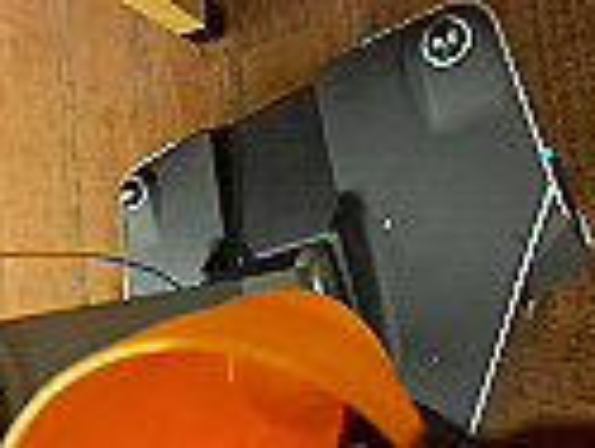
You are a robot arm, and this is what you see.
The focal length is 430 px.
Q: Could you figure out which of the spot at x=164, y=54 and the spot at x=273, y=274 is farther away?
A: the spot at x=164, y=54
Q: Depth difference? the spot at x=154, y=188 vs. the spot at x=492, y=140. Don't use digits.
A: twenty-eight centimetres
Q: the spot at x=311, y=107 vs the spot at x=421, y=288, which is further away
A: the spot at x=311, y=107
